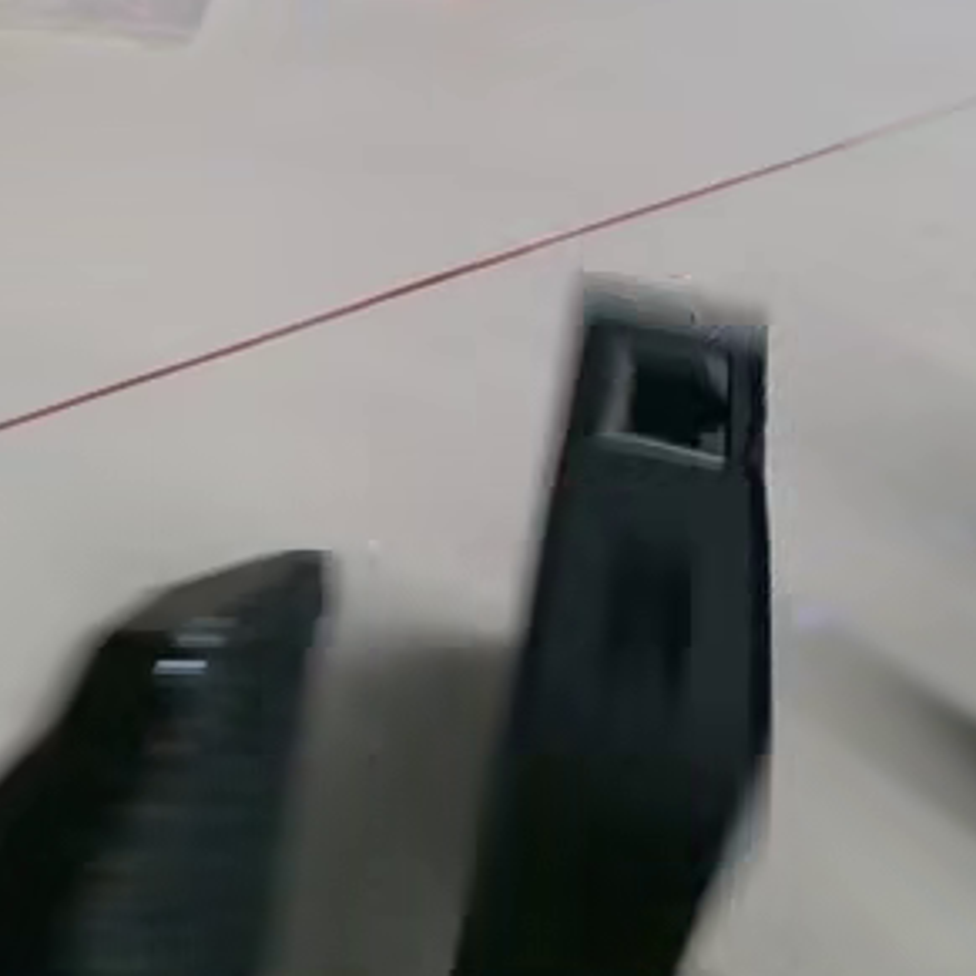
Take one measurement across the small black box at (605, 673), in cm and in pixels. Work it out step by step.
Actual size: about 1.5 cm
Edge pixels: (518, 656), (768, 706)
Size in the image = sqrt((768 - 518)^2 + (706 - 656)^2) = 255 px
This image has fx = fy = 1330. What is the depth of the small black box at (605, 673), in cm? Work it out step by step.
Depth = focal length * actual size / size in the image = 1330 * 1.5 / 255 = 7.8 cm
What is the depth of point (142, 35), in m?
0.347
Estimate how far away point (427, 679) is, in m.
0.155
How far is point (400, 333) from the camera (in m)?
0.229
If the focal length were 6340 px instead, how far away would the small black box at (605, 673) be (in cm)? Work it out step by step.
Depth = focal length * actual size / size in the image = 6340 * 1.5 / 255 = 37.3 cm
